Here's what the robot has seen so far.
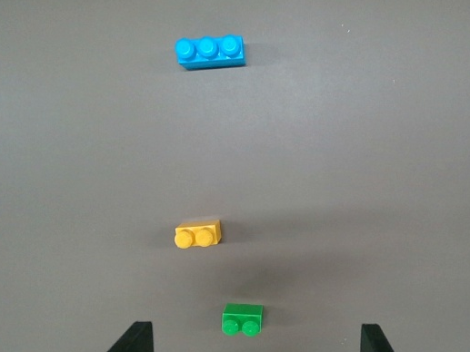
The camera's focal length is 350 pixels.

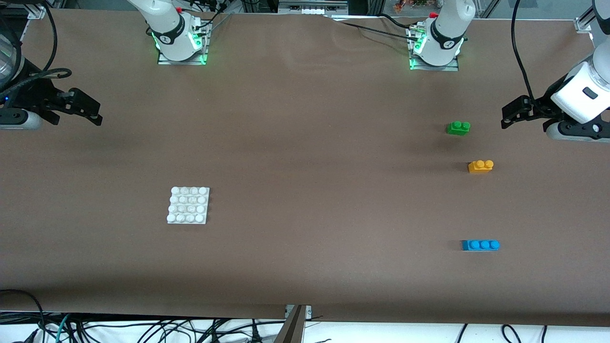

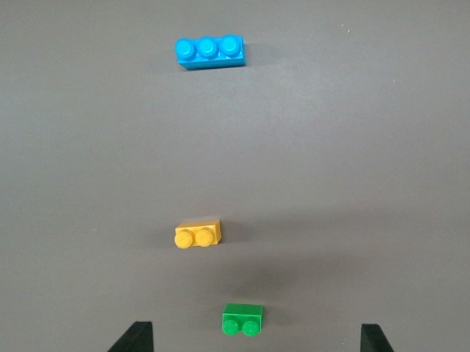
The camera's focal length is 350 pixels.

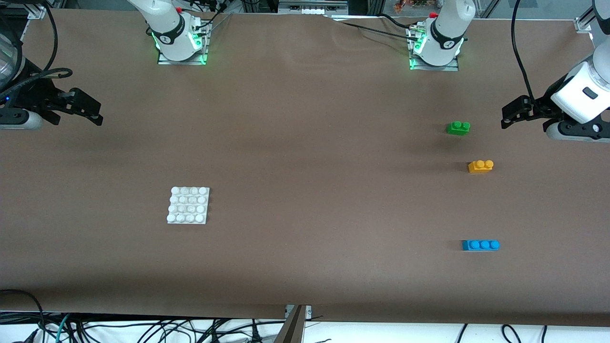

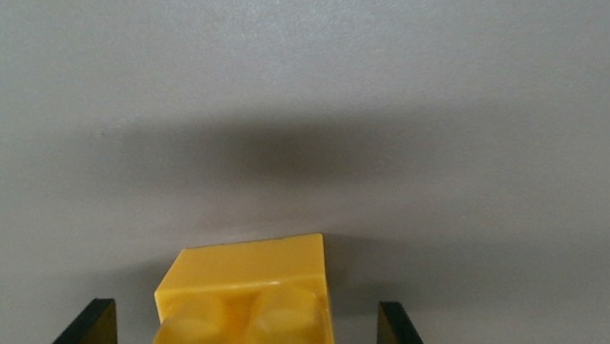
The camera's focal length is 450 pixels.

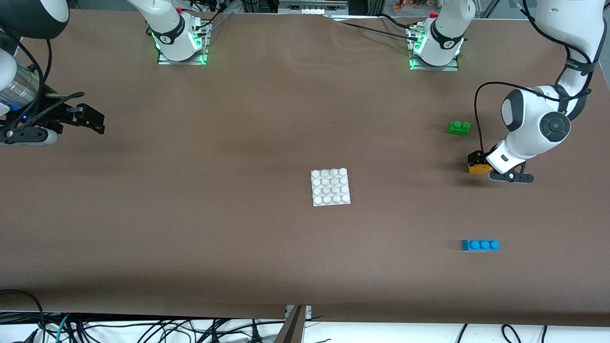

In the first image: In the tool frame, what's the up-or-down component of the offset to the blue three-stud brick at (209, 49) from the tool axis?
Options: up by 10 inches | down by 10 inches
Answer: up by 10 inches
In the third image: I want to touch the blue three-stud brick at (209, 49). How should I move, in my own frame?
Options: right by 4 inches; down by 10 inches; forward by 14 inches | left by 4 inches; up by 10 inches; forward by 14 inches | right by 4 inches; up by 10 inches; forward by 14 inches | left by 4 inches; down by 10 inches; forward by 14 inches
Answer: left by 4 inches; up by 10 inches; forward by 14 inches
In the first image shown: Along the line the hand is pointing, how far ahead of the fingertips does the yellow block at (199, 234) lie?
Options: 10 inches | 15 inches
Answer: 15 inches
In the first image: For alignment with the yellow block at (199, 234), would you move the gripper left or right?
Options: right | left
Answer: left
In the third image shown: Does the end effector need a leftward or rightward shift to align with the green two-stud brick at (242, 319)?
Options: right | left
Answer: left
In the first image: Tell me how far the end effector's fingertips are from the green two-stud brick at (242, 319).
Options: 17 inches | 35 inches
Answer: 17 inches
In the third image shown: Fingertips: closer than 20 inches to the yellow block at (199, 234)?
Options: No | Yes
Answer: Yes
